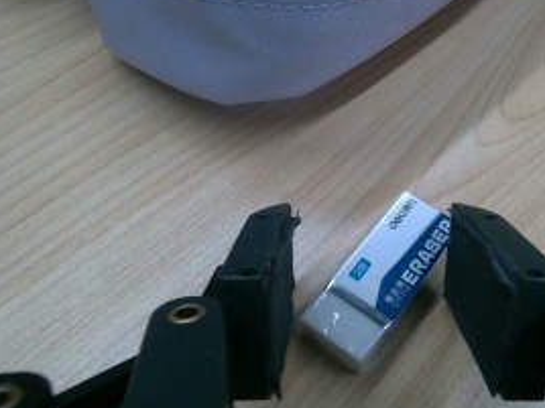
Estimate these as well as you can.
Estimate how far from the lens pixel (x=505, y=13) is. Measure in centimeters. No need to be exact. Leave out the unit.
16
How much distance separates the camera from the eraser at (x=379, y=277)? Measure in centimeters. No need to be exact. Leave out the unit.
10
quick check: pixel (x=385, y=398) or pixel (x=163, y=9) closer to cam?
pixel (x=385, y=398)
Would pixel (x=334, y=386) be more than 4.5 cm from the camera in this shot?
yes
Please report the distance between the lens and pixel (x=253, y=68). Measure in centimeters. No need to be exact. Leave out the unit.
11
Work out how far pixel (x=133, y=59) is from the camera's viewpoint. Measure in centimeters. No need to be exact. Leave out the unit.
14
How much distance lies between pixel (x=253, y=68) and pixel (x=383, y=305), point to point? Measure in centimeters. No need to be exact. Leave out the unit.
7
